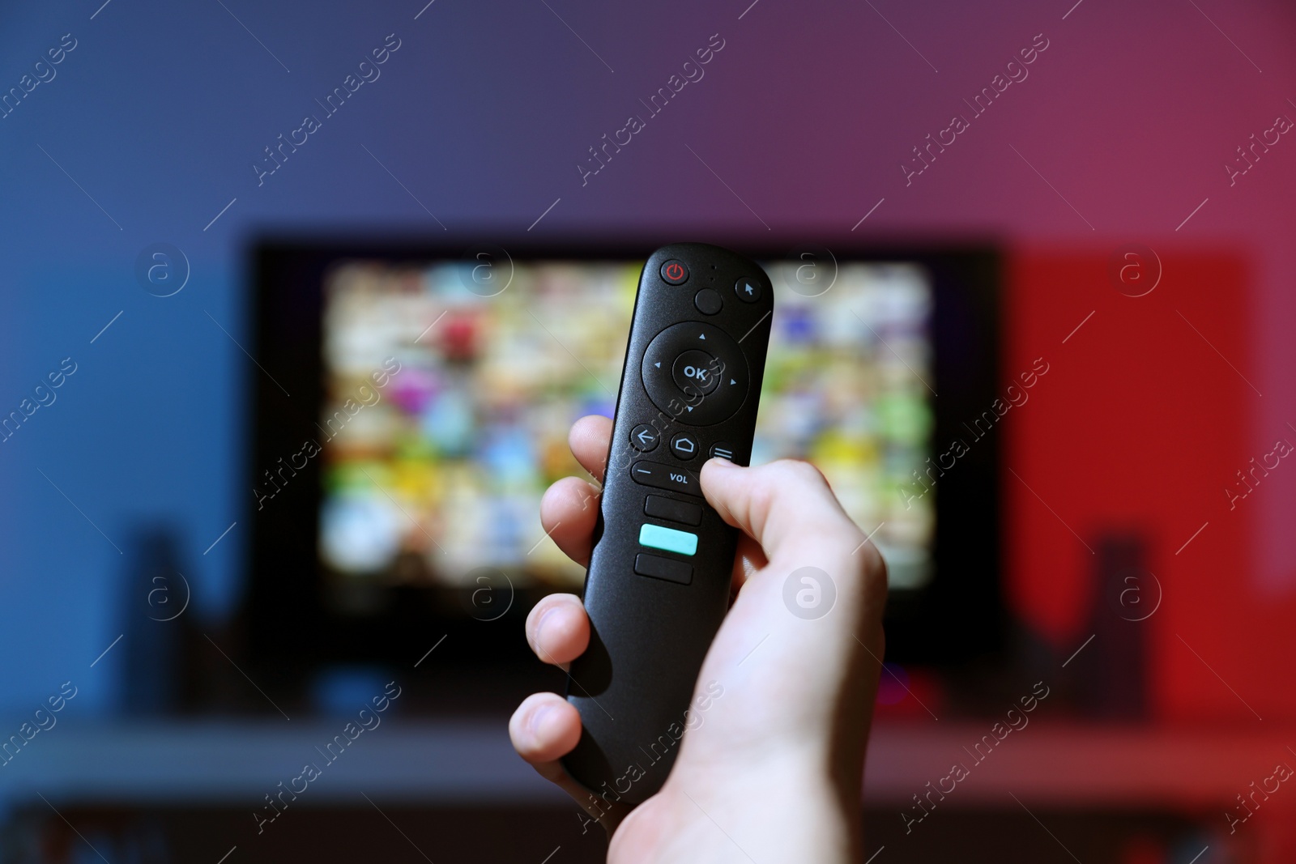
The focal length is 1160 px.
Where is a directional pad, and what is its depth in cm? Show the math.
Pixel: (695, 373)
Edge pixels: (650, 342), (742, 404)
Size in the image = √((742 − 650)² + (404 − 342)²) = 111 px
Actual size ≈ 3.1 cm
Distance = focal length × actual size ÷ size in the image = 1160 × 3.1 ÷ 111 = 32.4 cm
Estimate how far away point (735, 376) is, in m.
0.323
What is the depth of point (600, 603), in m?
0.307
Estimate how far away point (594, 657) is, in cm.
30.2
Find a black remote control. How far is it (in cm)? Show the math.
Pixel: (667, 512)
Edge pixels: (613, 799), (714, 248)
Size in the image = √((714 − 613)² + (799 − 248)²) = 560 px
Actual size ≈ 15.1 cm
Distance = focal length × actual size ÷ size in the image = 1160 × 15.1 ÷ 560 = 31.3 cm
